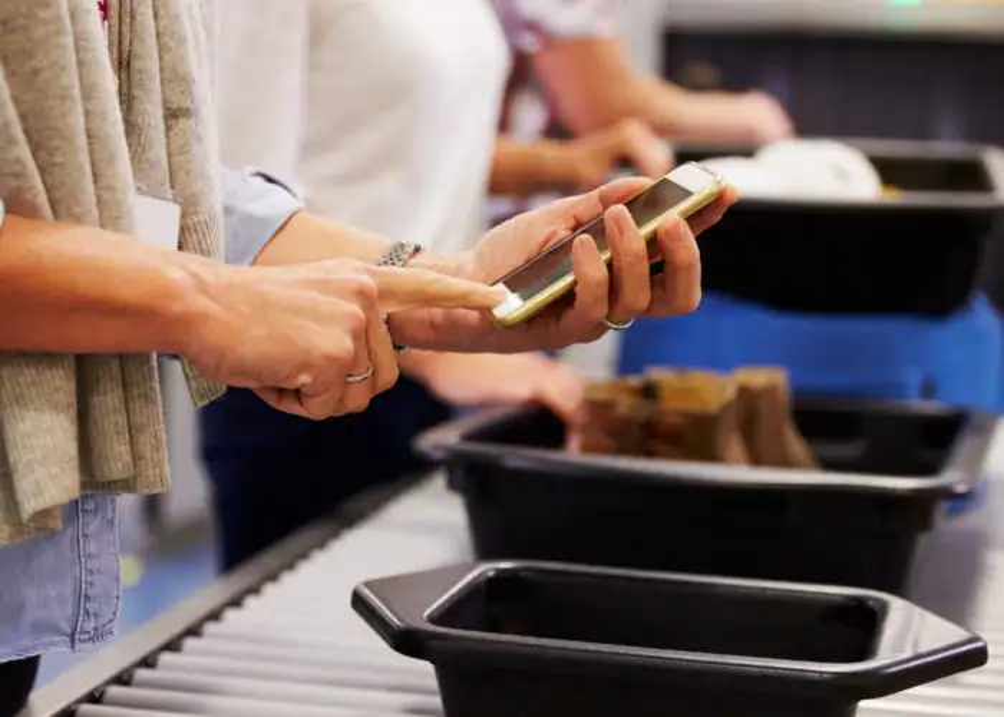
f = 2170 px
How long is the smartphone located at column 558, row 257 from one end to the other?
0.5ft
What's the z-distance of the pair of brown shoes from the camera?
4.9ft
